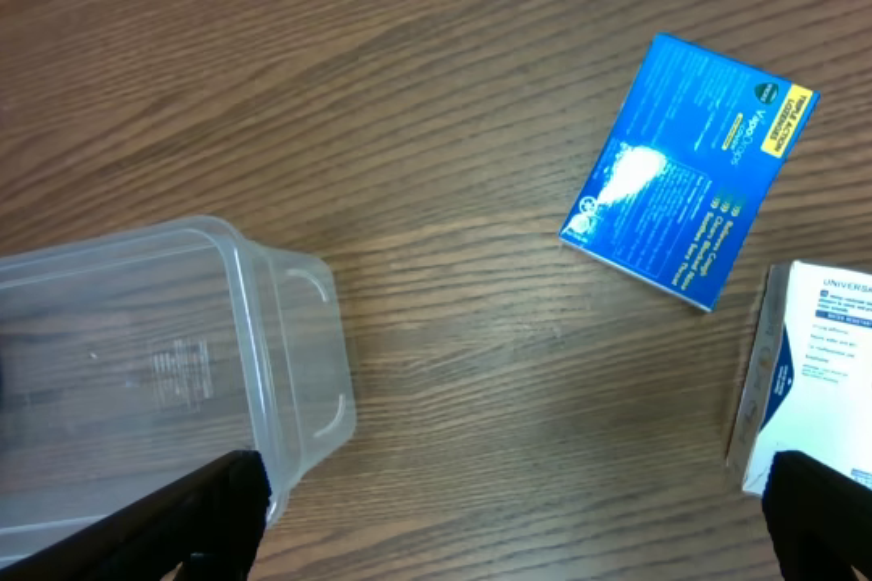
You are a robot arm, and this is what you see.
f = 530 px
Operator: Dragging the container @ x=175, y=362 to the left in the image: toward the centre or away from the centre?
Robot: away from the centre
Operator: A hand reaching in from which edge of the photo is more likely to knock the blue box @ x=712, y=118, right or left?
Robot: right
